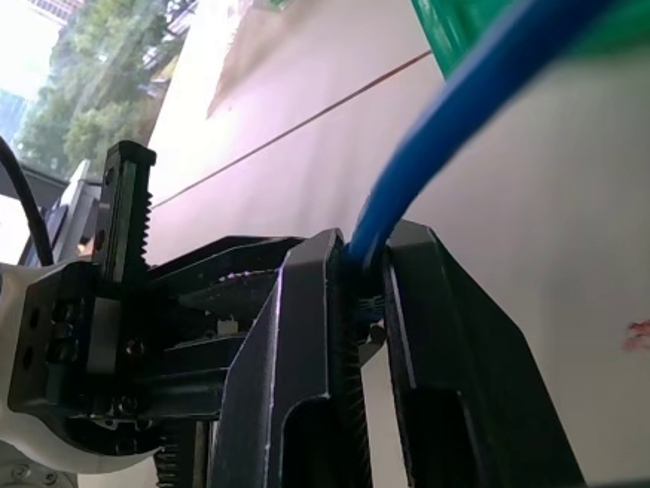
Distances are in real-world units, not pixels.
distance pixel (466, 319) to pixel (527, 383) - 10mm
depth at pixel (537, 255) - 176mm
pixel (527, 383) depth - 66mm
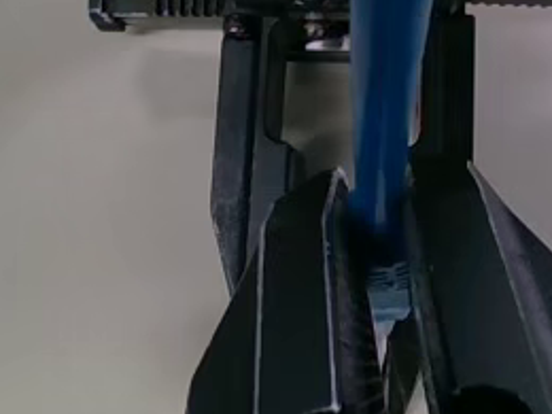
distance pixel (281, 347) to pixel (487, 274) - 19mm
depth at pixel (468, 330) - 68mm
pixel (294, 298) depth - 75mm
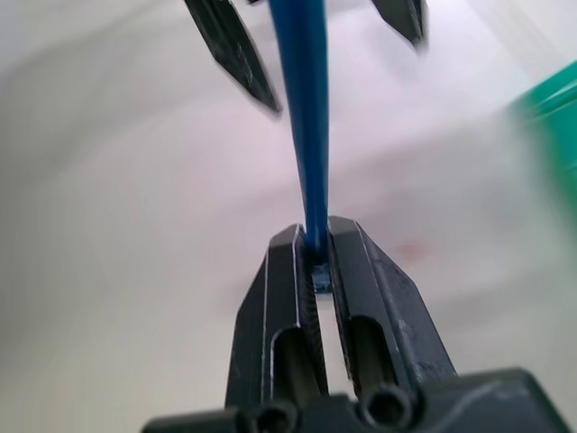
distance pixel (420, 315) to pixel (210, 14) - 142mm
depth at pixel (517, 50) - 236mm
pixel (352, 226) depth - 85mm
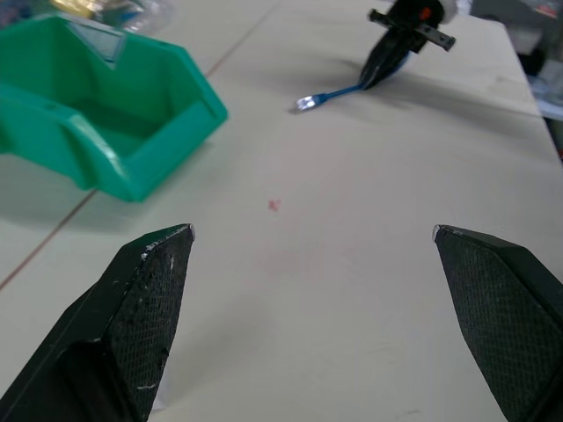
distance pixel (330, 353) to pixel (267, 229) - 98mm
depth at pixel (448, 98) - 403mm
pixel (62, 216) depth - 245mm
